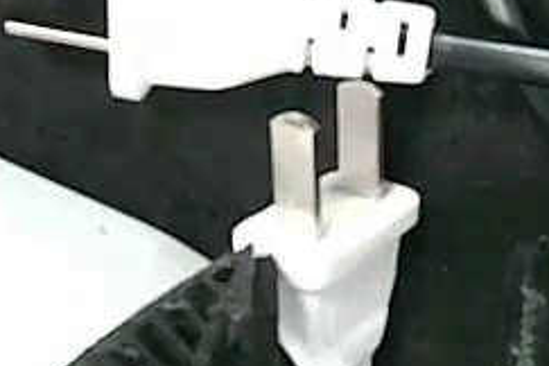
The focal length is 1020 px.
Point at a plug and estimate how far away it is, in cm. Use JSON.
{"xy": [335, 229], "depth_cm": 12.5}
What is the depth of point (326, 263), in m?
0.123
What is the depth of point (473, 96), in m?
0.133
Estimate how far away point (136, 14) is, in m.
0.121
